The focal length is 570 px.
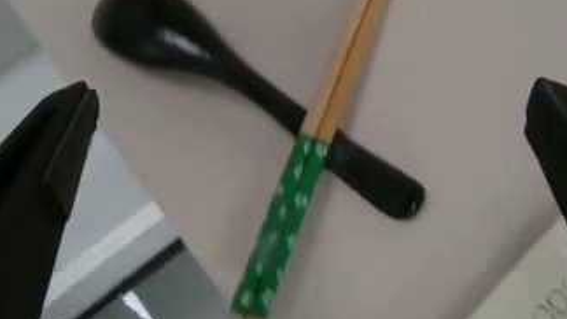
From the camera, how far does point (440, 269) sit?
0.234 meters

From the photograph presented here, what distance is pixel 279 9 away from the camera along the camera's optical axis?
257 millimetres

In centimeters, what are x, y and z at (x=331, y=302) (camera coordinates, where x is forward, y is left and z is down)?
(23.0, -1.8, 5.6)

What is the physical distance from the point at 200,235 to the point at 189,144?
39mm

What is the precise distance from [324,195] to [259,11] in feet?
0.291

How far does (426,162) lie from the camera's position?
24.3 cm

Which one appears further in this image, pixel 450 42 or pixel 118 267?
pixel 118 267

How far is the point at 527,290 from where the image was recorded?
223 mm

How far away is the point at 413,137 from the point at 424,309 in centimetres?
6.9

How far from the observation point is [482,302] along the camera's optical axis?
23.1 centimetres

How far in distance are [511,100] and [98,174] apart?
51.9cm

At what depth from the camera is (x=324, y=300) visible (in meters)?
0.230

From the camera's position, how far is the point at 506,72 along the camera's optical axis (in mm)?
253

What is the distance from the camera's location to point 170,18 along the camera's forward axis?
23.3 centimetres

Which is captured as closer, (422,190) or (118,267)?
(422,190)

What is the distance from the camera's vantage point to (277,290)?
0.756ft

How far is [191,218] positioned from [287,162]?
4.7cm

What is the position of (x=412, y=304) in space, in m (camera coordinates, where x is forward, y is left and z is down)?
(0.231, -0.050, 0.057)

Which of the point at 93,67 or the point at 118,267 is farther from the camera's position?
the point at 118,267

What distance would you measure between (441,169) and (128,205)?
471mm

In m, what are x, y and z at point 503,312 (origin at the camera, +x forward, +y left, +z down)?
(0.221, -0.082, 0.058)
